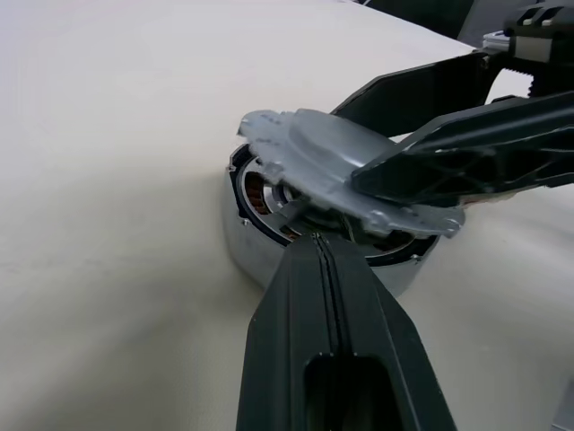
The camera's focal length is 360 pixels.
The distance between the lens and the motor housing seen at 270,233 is 12.3 centimeters.
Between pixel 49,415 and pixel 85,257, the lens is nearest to pixel 49,415.
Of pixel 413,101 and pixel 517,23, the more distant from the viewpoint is pixel 413,101.
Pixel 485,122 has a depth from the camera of 9.2 centimeters.
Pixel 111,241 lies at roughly 14.0 centimeters from the camera.
